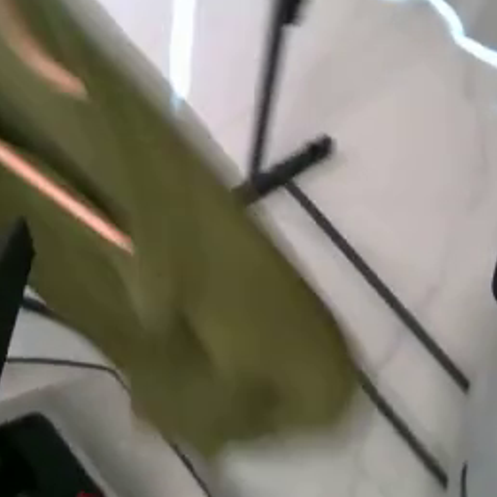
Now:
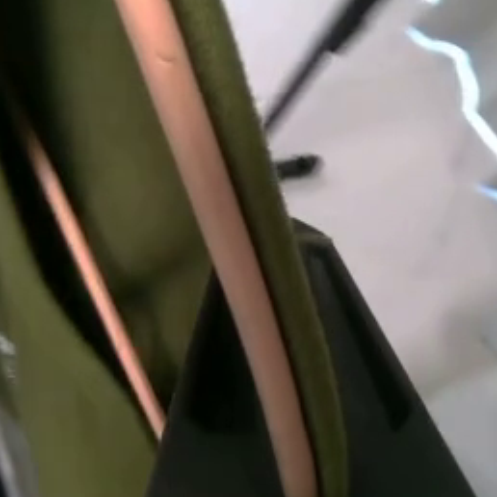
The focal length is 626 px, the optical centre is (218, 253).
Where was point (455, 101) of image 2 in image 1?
[444, 35]
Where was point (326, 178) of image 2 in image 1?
[344, 155]
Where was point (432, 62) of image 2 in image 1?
[408, 9]
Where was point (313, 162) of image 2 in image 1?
[326, 143]
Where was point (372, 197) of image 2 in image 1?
[395, 155]
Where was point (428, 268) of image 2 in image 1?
[477, 201]
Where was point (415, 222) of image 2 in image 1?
[446, 163]
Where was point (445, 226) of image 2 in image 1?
[479, 155]
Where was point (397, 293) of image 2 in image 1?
[456, 236]
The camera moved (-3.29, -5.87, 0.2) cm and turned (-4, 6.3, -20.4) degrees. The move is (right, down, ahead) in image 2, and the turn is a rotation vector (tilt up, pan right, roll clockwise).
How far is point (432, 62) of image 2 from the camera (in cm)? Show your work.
In image 1: (408, 9)
Lens distortion: small
Without the rotation = (408, 9) rotated by (4, -6.3, 20.4) degrees = (419, 37)
Disparity in y = 37 − 62 = -25 px
Pixels from centre = 37 − 253 = -216 px
Depth = (focal length × move down − pixels from centre × move ahead) / disparity = (626 × (-5.87) − (-216) × 0.2) / (-25) = (-3674.62 − (-43.2)) / (-25) = -3631.42 / (-25) = 145.3 cm
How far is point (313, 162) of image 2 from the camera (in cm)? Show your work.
In image 1: (326, 143)
Lens distortion: small
Without the rotation = (326, 143) rotated by (4, -6.3, 20.4) degrees = (297, 133)
Disparity in y = 133 − 162 = -29 px
Pixels from centre = 133 − 253 = -120 px
Depth = (focal length × move down − pixels from centre × move ahead) / disparity = (626 × (-5.87) − (-120) × 0.2) / (-29) = (-3674.62 − (-24)) / (-29) = -3650.62 / (-29) = 125.9 cm
